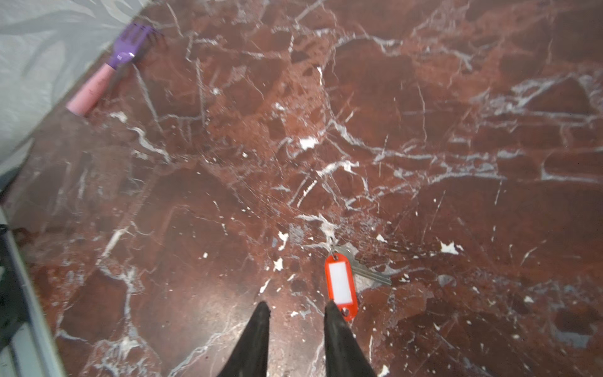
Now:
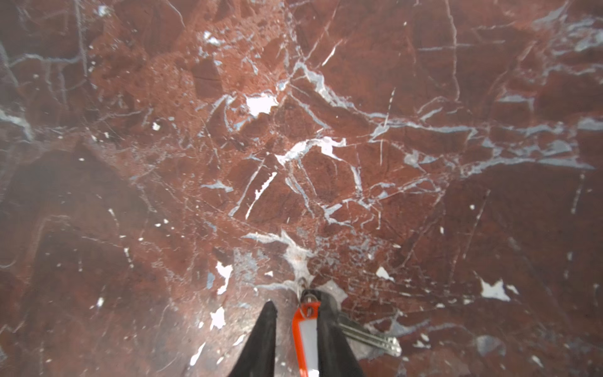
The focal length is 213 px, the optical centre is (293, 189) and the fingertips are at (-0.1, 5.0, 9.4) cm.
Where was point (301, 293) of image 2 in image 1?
[330, 249]
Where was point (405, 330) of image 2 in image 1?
[394, 271]
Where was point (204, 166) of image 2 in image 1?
[273, 177]
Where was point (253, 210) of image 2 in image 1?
[302, 201]
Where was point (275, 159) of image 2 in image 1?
[316, 173]
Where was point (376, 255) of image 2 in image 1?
[376, 227]
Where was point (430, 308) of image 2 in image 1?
[409, 258]
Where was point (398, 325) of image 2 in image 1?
[389, 268]
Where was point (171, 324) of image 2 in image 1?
[249, 268]
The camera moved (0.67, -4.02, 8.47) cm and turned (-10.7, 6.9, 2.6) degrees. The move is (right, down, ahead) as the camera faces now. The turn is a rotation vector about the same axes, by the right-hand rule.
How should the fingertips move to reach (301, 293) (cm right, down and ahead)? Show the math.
Same point in image 1: (330, 249)
Lens distortion: small
Corrected for the turn = (330, 249) rotated by (10.7, -6.9, -2.6) degrees = (305, 206)
Parallax in y = 206 - 293 = -87 px
Pixels from centre = 206 - 189 = 17 px
Depth = (focal length × move down - pixels from centre × move ahead) / parallax = (213 × (-4.02) - 17 × 8.47) / (-87) = (-856.26 - 143.99) / (-87) = -1000.25 / (-87) = 11.5 cm
Right of the camera ≈ 0.4 cm
Down from the camera ≈ 5.2 cm
From the fingertips = (right, down, depth) - fingertips = (0.4, 5.2, 11.5) - (-0.1, 5.0, 9.4) = (0.5, 0.2, 2.1) cm
If I closed now, would that point be between the fingertips? no
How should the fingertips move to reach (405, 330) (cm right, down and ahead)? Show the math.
Same point in image 1: (394, 271)
Lens distortion: small
Corrected for the turn = (394, 271) rotated by (10.7, -6.9, -2.6) degrees = (362, 222)
Parallax in y = 222 - 330 = -108 px
Pixels from centre = 222 - 189 = 33 px
Depth = (focal length × move down - pixels from centre × move ahead) / parallax = (213 × (-4.02) - 33 × 8.47) / (-108) = (-856.26 - 279.51) / (-108) = -1135.77 / (-108) = 10.5 cm
Right of the camera ≈ 5.5 cm
Down from the camera ≈ 6.5 cm
From the fingertips = (right, down, depth) - fingertips = (5.5, 6.5, 10.5) - (-0.1, 5.0, 9.4) = (5.6, 1.5, 1.1) cm
If I closed now, would that point be between the fingertips? no
